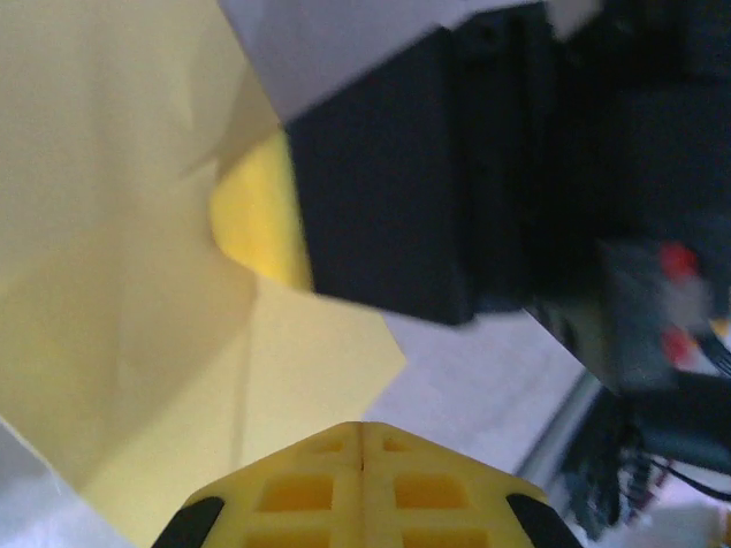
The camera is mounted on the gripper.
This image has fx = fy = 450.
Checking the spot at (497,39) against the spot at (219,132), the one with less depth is the spot at (497,39).
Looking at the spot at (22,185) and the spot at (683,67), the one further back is the spot at (22,185).
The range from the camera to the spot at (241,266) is 0.127 m.
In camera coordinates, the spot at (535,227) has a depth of 0.092 m.
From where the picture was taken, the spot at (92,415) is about 0.102 m away.
